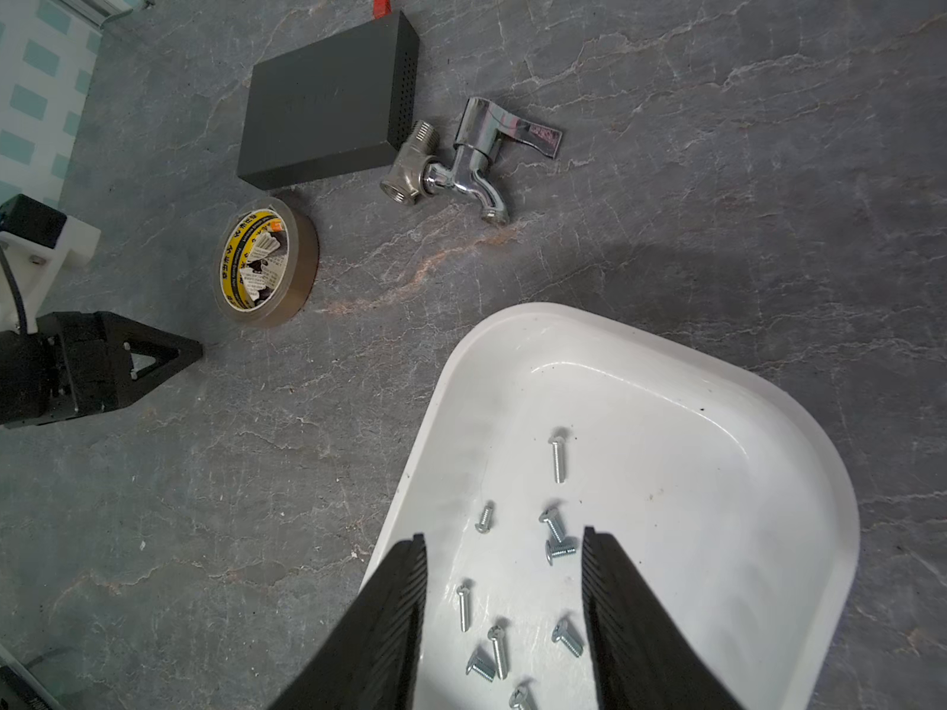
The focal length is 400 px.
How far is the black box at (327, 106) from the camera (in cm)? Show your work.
Actual size ≈ 10.9 cm
Edges: (314, 42), (341, 173)
Size in the image = √((341 - 314)² + (173 - 42)²) = 134 px
Distance from the camera = focal length × actual size / size in the image = 400 × 10.9 / 134 = 32.5 cm
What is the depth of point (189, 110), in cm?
43.8
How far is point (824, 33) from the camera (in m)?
0.211
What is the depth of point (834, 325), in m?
0.189
